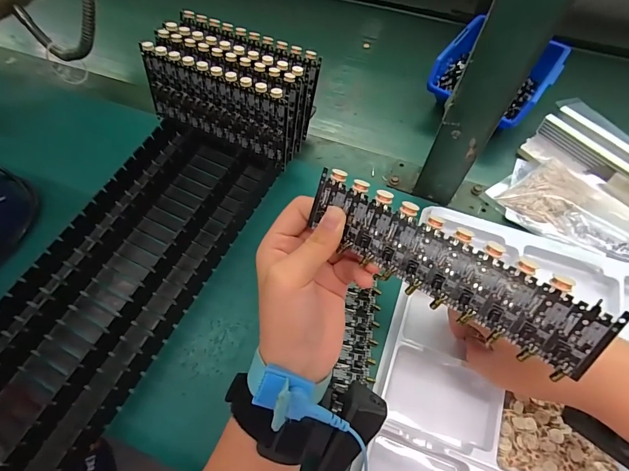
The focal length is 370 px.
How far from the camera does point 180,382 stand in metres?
0.311

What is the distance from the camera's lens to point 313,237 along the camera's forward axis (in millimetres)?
218

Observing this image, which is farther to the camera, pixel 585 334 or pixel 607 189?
pixel 607 189

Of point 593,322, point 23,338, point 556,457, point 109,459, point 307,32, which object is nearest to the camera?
point 593,322

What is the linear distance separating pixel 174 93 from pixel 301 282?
0.270 metres

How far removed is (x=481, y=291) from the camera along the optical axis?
18.8cm

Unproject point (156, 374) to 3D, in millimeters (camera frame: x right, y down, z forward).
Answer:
(-137, 120, 316)

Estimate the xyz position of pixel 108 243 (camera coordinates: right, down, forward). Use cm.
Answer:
(-19.5, 0.8, 34.6)

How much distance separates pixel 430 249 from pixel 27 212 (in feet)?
1.302

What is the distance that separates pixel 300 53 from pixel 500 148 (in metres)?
0.273

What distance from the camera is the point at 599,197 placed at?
0.389 metres

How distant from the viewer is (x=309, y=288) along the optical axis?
0.212 meters

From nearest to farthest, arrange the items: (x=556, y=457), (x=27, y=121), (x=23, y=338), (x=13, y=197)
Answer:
1. (x=556, y=457)
2. (x=23, y=338)
3. (x=13, y=197)
4. (x=27, y=121)

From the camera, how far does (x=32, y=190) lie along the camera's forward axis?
37.9cm

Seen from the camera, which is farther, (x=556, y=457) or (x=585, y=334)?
(x=556, y=457)

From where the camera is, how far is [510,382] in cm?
24.8

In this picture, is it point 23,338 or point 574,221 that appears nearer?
point 23,338

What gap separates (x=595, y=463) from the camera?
0.270 meters

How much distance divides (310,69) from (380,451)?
341 millimetres

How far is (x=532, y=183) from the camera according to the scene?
1.281 feet

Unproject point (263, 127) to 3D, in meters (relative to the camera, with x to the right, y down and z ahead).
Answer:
(-0.049, -0.102, 0.347)

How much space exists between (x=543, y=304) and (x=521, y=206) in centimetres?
24.2

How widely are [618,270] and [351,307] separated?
24.9cm
